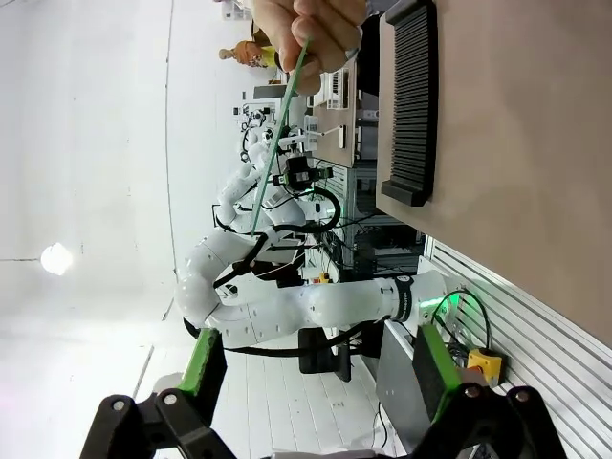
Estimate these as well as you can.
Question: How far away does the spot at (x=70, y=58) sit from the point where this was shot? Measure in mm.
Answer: Its depth is about 3642 millimeters.

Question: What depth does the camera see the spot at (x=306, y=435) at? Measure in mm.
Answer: Around 2639 millimeters.

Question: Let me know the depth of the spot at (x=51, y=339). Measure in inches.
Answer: I'd say 137.7 inches.

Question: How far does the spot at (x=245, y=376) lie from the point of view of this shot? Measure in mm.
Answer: 3354 millimeters, roughly.

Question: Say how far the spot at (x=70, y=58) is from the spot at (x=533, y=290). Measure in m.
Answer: My estimate is 5.633 meters.

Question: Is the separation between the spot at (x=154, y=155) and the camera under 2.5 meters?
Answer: No

